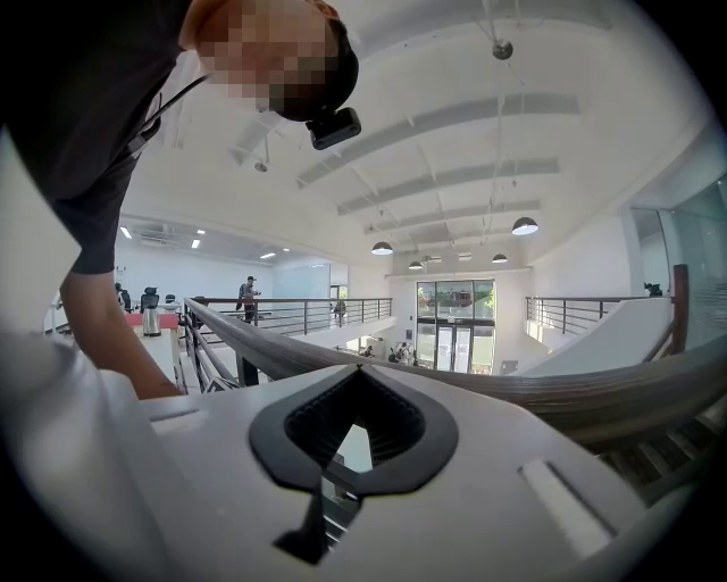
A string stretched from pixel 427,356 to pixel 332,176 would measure 6.06 m.
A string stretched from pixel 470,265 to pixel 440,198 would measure 2.73 m.
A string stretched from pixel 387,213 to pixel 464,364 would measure 5.35 m.
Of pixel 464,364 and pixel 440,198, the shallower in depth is pixel 440,198.
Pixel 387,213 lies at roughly 3.74 m from the camera.
